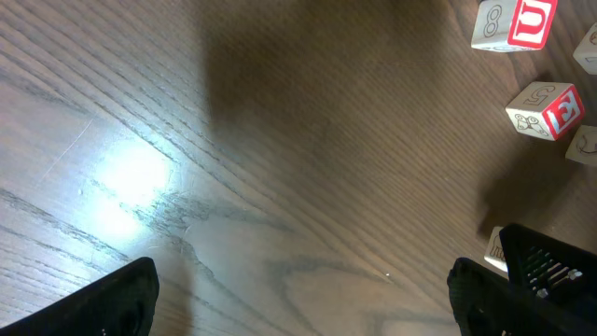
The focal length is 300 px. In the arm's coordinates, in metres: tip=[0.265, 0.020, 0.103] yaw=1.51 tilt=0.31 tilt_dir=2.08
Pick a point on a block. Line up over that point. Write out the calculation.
Block: pixel (546, 110)
Spot straight below the gripper: (253, 170)
Gap right in the image ≈ 0.202 m
Gap up in the image ≈ 0.040 m
Image right, in the arm's axes = (cos(yaw), sin(yaw)) = (cos(1.51), sin(1.51)) = (0.061, 0.998)
Image up, in the arm's axes = (-sin(yaw), cos(yaw)) = (-0.998, 0.061)
Move = gap right × image right + gap up × image up = 0.202 × (0.061, 0.998) + 0.040 × (-0.998, 0.061) = (-0.028, 0.204) m
Goal = tip + move = (0.265, 0.020) + (-0.028, 0.204) = (0.237, 0.224) m
Length of the move = √((-0.028)² + 0.204²) = 0.206 m
Lined up before moving (within 0.02 m)? 0.206 ≥ 0.02, so no
